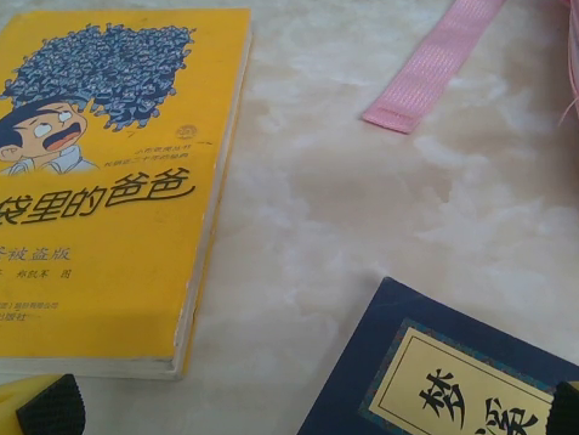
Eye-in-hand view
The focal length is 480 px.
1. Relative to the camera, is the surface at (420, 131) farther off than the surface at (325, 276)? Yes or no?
yes
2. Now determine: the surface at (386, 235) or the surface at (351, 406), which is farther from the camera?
the surface at (386, 235)
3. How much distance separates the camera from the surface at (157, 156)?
around 20.5 cm
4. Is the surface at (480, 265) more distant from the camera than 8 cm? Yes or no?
yes
